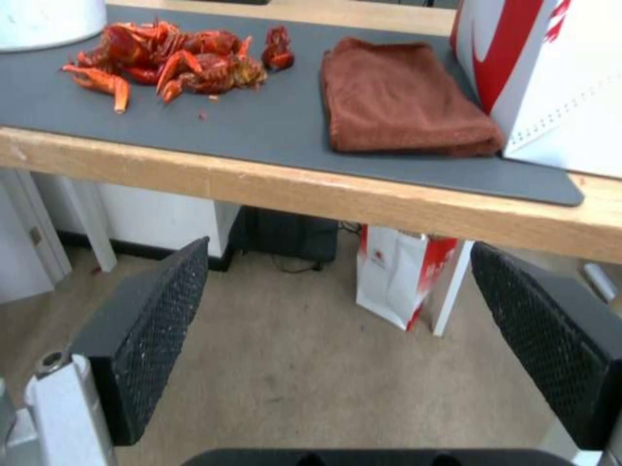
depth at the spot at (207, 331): 42.0 in
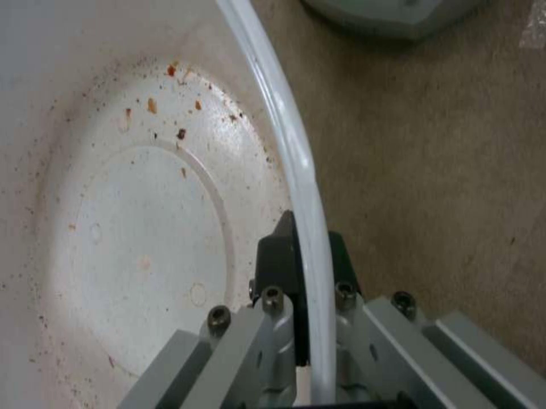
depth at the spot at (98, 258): 7.6 in
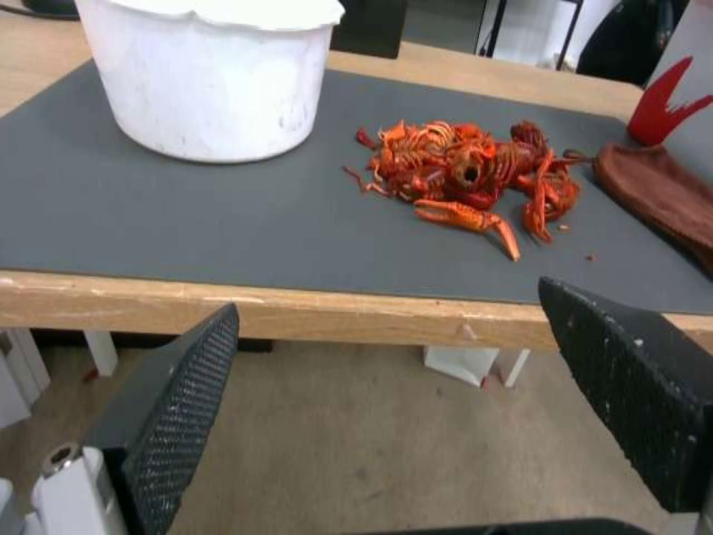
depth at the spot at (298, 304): 9.2 in
